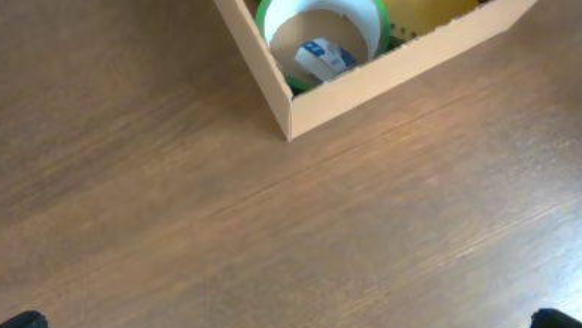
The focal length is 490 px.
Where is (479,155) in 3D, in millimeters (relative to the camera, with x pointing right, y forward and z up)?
(140, 360, 7)

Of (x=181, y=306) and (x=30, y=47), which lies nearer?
(x=181, y=306)

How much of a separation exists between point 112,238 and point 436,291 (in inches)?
9.23

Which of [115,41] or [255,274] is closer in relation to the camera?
[255,274]

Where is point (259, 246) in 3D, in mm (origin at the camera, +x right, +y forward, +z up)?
(-22, 349, -59)

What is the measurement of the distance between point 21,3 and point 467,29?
0.331 m

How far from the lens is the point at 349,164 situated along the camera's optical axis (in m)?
0.359

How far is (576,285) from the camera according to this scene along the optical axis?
1.135 feet

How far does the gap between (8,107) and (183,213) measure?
0.156 m

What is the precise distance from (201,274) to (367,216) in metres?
0.126

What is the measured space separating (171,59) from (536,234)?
0.987ft

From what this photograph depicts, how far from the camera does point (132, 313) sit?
1.121 feet

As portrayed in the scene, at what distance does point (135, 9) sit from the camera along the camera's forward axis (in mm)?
377

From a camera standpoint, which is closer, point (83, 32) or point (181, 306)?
point (181, 306)

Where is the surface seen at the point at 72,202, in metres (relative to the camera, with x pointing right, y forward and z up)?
(-0.159, 0.354, -0.028)

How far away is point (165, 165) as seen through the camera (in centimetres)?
35.8

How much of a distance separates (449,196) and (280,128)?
134 mm

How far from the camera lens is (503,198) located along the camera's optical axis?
13.98 inches

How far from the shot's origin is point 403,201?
35.5 centimetres

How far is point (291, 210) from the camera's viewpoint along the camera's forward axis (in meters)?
0.353

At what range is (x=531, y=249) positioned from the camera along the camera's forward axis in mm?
350
